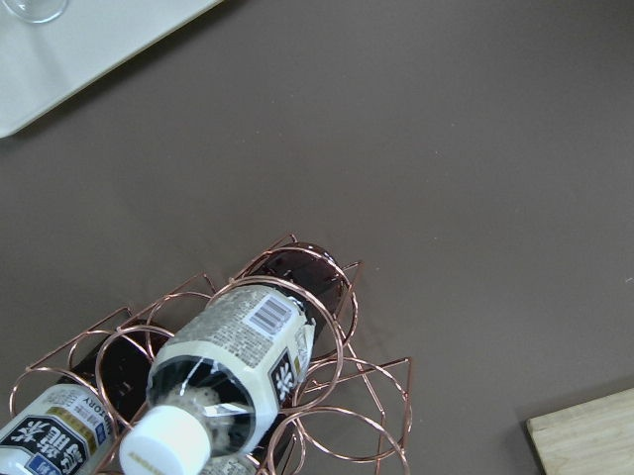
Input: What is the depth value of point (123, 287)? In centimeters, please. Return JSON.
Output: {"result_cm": 41.8}
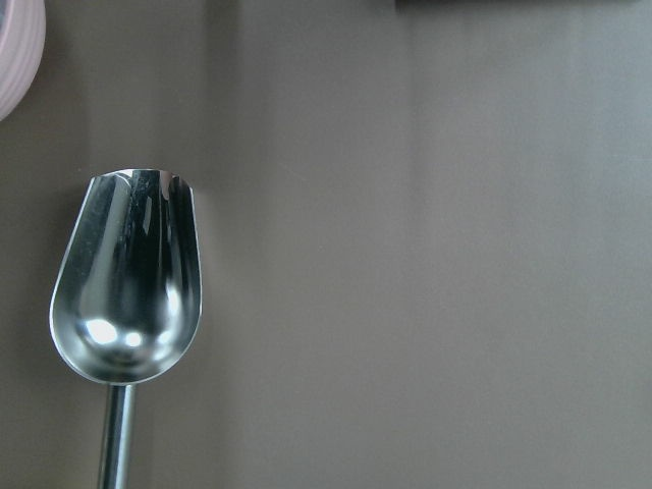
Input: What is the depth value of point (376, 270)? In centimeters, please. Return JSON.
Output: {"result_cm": 36.6}
